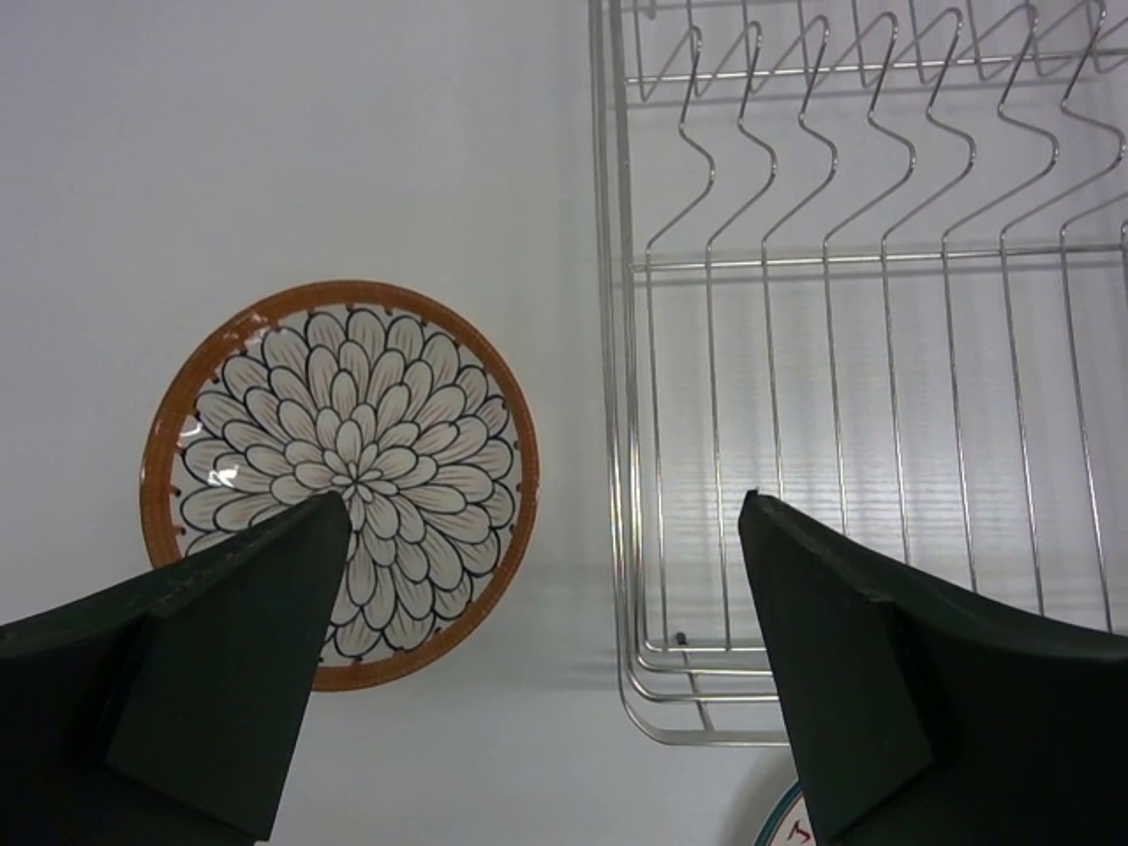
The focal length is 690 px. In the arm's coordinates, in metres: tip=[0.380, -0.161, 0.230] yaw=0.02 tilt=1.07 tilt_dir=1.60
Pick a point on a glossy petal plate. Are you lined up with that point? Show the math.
Glossy petal plate: at (358, 388)
Spot straight below the gripper: (571, 542)
Gap right in the picture: about -0.114 m
Gap up in the picture: about 0.084 m
Picture right, in the arm's axes = (cos(yaw), sin(yaw)) = (cos(0.02), sin(0.02)) = (1.000, 0.020)
Picture up, in the arm's axes = (-sin(yaw), cos(yaw)) = (-0.020, 1.000)
Move = gap right * picture right + gap up * picture up = -0.114 * (1.000, 0.020) + 0.084 * (-0.020, 1.000) = (-0.116, 0.082) m
Target = tip + move = (0.380, -0.161) + (-0.116, 0.082) = (0.264, -0.079) m
Length of the move = sqrt((-0.116)^2 + 0.082^2) = 0.142 m
Lined up (within 0.02 m)? 0.142 >= 0.02, so no
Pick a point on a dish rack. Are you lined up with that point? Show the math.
Dish rack: at (864, 210)
Spot straight below the gripper: (571, 542)
Gap right in the picture: about 0.165 m
Gap up in the picture: about 0.177 m
Picture right, in the arm's axes = (cos(yaw), sin(yaw)) = (cos(0.02), sin(0.02)) = (1.000, 0.020)
Picture up, in the arm's axes = (-sin(yaw), cos(yaw)) = (-0.020, 1.000)
Move = gap right * picture right + gap up * picture up = 0.165 * (1.000, 0.020) + 0.177 * (-0.020, 1.000) = (0.161, 0.180) m
Target = tip + move = (0.380, -0.161) + (0.161, 0.180) = (0.541, 0.019) m
Length of the move = sqrt(0.161^2 + 0.180^2) = 0.241 m
Lined up (within 0.02 m)? 0.241 >= 0.02, so no
